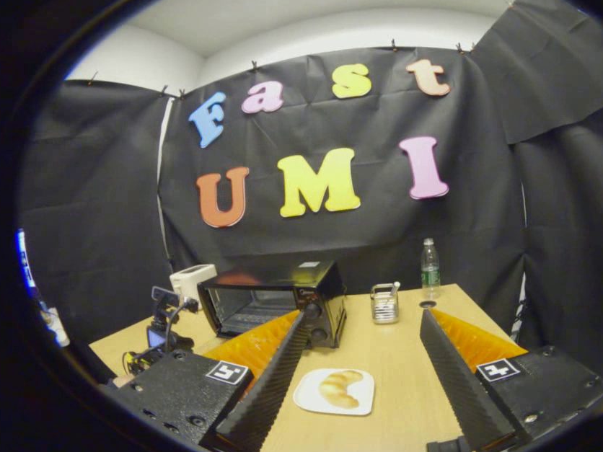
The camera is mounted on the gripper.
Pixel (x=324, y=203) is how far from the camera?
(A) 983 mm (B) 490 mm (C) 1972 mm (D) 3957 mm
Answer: A
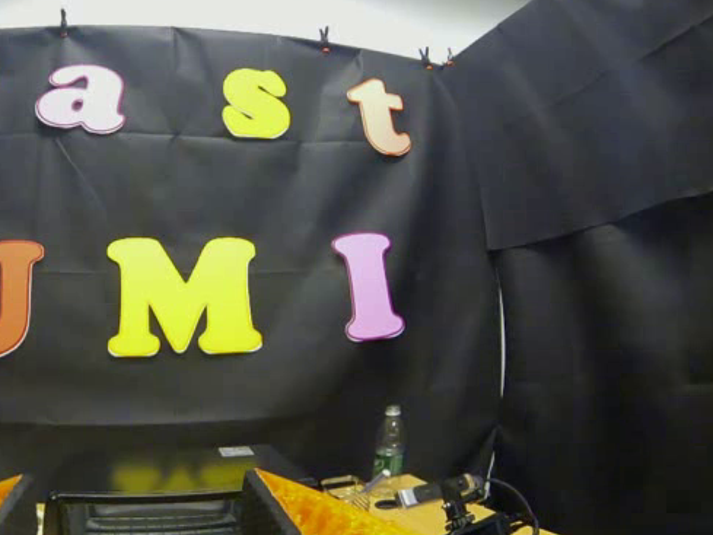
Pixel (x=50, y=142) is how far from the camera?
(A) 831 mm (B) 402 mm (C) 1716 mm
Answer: A
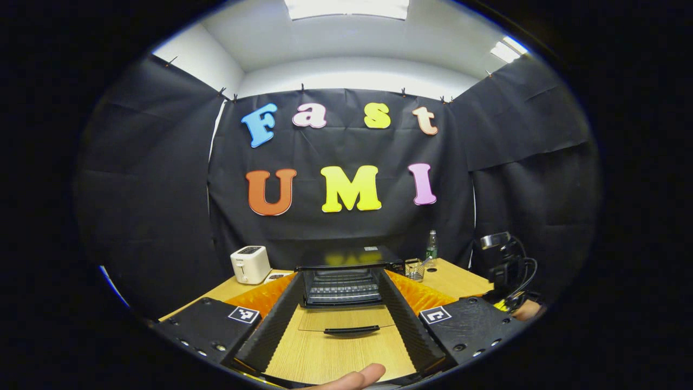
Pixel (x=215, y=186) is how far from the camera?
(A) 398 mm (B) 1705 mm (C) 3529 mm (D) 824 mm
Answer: D
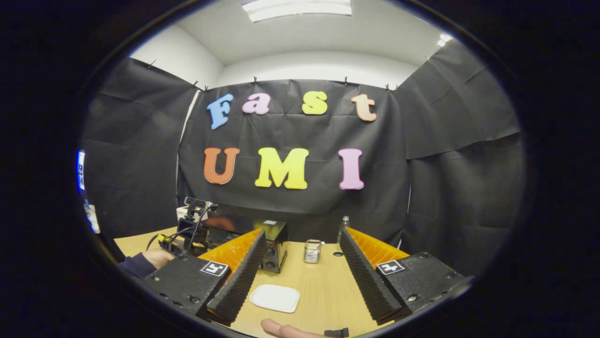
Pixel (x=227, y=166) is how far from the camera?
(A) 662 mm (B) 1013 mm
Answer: B
